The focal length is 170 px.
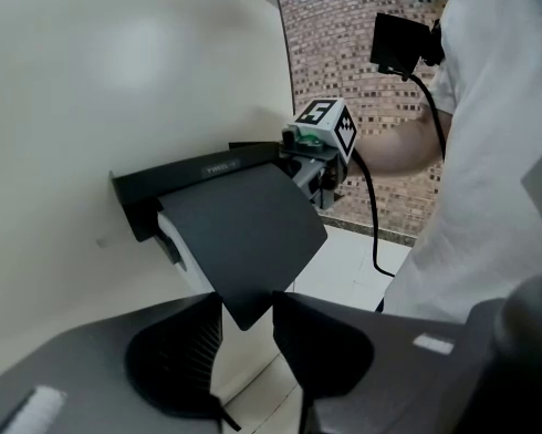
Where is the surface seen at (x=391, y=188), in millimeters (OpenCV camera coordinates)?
(1158, -257, 1455)

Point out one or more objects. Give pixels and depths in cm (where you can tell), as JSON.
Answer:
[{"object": "black wall-mounted holder", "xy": [181, 184], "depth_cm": 11.3}, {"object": "cable", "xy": [376, 226]}, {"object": "roll", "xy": [177, 245]}]

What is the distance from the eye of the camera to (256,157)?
0.15 meters

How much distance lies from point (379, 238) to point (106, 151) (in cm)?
207.3

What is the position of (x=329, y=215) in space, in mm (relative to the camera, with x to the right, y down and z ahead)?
(685, -17, 1953)

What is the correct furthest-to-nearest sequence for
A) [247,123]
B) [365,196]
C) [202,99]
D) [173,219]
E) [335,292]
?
[365,196] > [335,292] > [247,123] > [202,99] > [173,219]

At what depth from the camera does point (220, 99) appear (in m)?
0.22

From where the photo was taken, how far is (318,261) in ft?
4.97

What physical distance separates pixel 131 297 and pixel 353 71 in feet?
6.81

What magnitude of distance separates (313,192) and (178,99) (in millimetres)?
217

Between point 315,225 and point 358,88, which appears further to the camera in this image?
point 358,88

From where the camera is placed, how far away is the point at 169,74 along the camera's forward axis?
0.484ft

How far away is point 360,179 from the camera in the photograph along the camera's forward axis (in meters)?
1.58

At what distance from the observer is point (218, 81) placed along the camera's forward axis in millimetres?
204

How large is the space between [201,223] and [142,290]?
7.26 inches

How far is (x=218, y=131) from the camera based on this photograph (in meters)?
0.23

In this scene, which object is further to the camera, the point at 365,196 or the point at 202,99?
the point at 365,196

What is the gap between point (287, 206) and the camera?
142mm
